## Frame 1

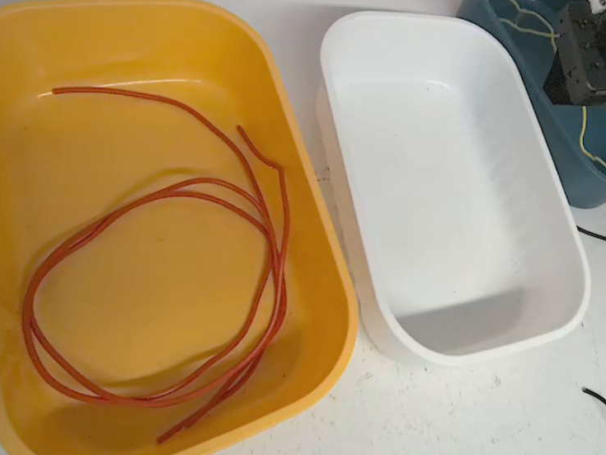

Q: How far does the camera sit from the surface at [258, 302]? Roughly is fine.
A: around 0.39 metres
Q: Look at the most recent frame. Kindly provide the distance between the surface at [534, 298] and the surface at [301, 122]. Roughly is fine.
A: around 0.23 metres
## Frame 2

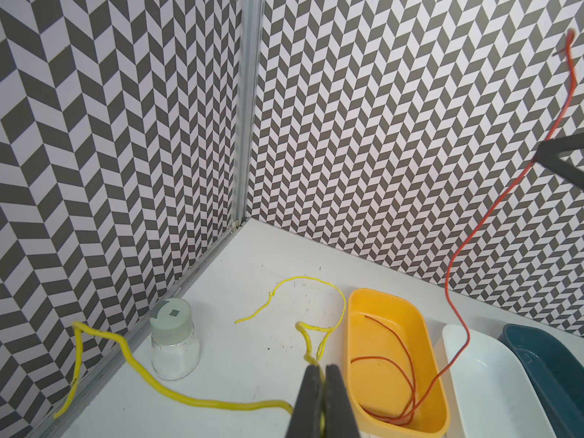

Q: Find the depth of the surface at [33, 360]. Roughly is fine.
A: around 0.34 metres
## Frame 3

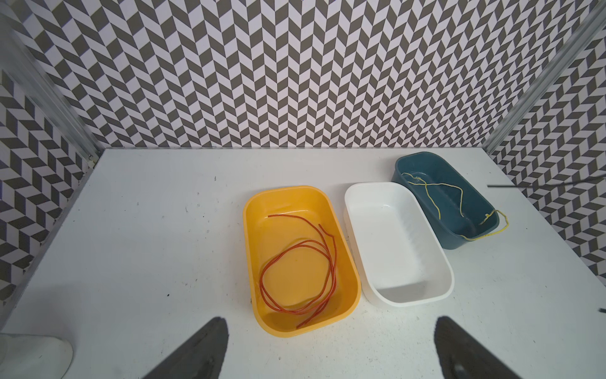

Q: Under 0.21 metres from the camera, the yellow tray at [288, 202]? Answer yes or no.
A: no
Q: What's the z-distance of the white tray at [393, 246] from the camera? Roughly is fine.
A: around 0.48 metres
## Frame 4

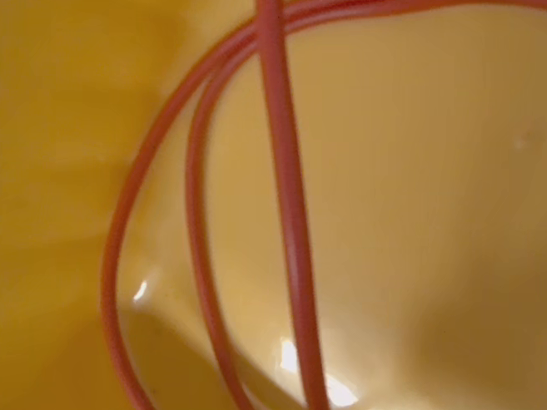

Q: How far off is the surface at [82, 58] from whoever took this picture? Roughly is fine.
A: around 0.10 metres
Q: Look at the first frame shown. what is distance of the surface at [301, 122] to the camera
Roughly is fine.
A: around 0.45 metres
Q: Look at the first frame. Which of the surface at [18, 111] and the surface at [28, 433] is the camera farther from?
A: the surface at [18, 111]
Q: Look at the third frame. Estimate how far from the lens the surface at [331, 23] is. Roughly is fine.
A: around 0.44 metres
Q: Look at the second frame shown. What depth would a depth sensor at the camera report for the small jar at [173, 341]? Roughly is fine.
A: around 0.38 metres
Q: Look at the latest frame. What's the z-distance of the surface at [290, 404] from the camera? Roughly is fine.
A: around 0.13 metres
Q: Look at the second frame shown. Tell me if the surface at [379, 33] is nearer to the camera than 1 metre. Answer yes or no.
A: yes
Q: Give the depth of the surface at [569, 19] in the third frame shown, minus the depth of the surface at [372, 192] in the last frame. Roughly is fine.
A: 0.40 metres
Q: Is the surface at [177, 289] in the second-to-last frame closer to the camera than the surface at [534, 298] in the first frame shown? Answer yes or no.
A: yes
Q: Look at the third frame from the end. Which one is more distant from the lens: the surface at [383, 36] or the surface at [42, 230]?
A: the surface at [383, 36]
